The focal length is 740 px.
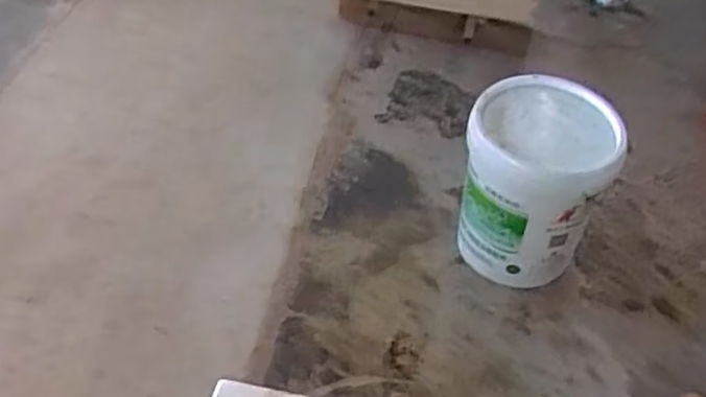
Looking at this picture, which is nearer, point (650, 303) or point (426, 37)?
point (650, 303)

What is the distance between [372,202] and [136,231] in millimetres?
535

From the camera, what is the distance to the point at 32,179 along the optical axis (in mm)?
1603

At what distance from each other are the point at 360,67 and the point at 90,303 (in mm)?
944

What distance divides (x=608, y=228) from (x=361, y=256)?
627 mm

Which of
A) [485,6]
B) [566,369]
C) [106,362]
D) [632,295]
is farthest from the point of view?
[485,6]

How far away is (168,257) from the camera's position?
1.513 meters

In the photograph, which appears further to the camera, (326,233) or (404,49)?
(404,49)

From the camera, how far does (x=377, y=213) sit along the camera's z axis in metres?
1.735

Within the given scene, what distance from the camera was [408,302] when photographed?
1493 millimetres

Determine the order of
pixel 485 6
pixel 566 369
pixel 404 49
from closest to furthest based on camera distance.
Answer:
pixel 566 369 < pixel 404 49 < pixel 485 6

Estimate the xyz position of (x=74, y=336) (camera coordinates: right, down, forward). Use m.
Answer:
(-0.511, 0.254, 1.364)

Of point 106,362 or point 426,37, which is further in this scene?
point 426,37

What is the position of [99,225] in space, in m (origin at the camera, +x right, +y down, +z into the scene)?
(-0.543, 0.057, 1.591)

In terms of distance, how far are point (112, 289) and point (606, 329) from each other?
0.988 m

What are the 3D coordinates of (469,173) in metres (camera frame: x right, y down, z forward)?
(0.234, -0.049, 1.492)

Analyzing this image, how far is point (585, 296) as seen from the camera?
160.5cm

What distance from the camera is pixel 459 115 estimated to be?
1.950 metres

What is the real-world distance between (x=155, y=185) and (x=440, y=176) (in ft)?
2.199

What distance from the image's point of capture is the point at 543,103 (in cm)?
149.3

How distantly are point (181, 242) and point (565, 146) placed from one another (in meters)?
0.807

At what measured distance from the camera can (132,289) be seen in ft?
4.787

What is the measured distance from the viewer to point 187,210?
5.312 ft
